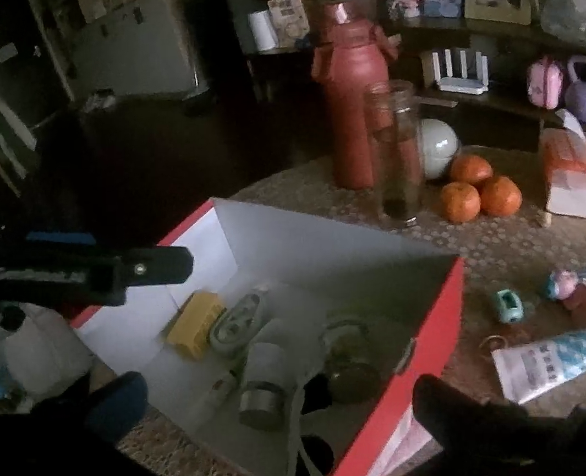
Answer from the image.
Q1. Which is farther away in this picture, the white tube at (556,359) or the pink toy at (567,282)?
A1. pink toy

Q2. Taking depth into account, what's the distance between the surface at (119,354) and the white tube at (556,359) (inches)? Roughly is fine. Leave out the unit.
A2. 16

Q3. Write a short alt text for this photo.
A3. A wrist-camera view of an open box of small household items on a cluttered table, with a dim room behind it.

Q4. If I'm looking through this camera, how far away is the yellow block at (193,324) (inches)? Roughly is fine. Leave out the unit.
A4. 16

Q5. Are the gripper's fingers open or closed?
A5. The gripper looks open, with its two dark fingertips spread apart at the bottom of the view.

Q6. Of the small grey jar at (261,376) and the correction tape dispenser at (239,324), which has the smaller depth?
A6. small grey jar

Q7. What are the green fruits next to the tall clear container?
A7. The fruits next to the tall clear container are orange, not green.

